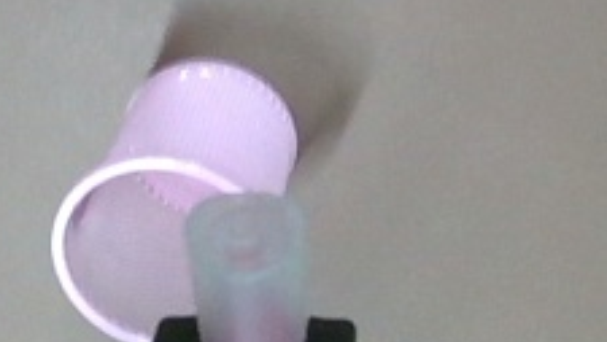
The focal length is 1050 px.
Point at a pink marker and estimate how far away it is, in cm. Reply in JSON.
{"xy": [246, 235], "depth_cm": 14.4}
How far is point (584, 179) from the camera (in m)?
0.487
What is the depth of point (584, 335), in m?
0.520
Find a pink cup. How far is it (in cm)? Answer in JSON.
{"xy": [206, 127], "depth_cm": 42.3}
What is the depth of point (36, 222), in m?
0.524
